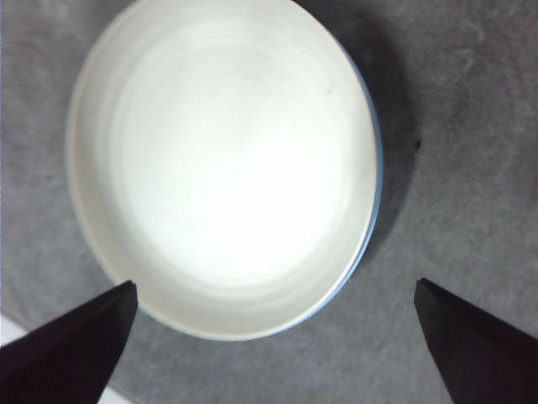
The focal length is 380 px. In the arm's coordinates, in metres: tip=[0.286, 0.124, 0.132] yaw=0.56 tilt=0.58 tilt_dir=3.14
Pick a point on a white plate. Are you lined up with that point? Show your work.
White plate: pixel (224, 156)
Where the gripper would land: (354, 249)
Gap right in the picture ≈ -0.090 m
Gap up in the picture ≈ 0.049 m
Picture right, in the arm's axes = (cos(yaw), sin(yaw)) = (cos(0.56), sin(0.56)) = (0.847, 0.531)
Picture up, in the arm's axes = (-sin(yaw), cos(yaw)) = (-0.531, 0.847)
Move = gap right * picture right + gap up * picture up = -0.090 * (0.847, 0.531) + 0.049 * (-0.531, 0.847) = (-0.102, -0.006) m
Goal = tip + move = (0.286, 0.124) + (-0.102, -0.006) = (0.184, 0.118) m
Length of the move = sqrt((-0.102)^2 + (-0.006)^2) = 0.102 m
Lined up (within 0.02 m)? 0.102 >= 0.02, so no
